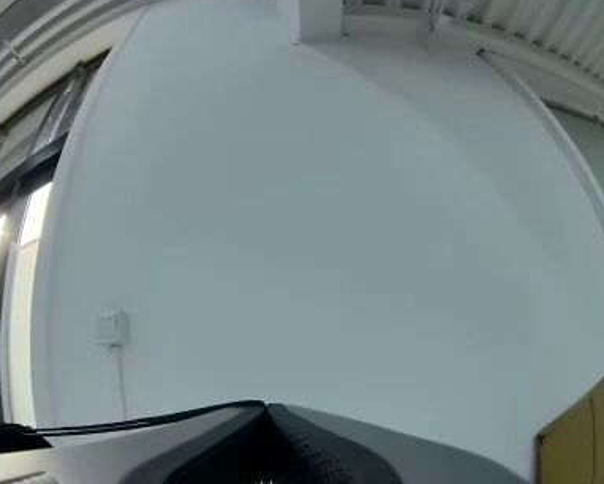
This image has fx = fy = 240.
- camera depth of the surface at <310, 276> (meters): 0.559
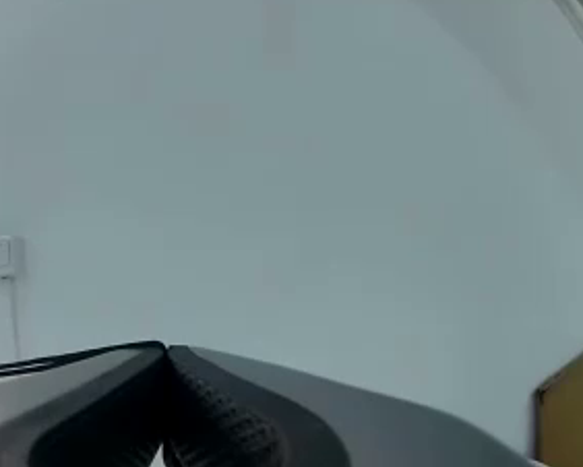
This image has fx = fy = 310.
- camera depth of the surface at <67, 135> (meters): 0.525
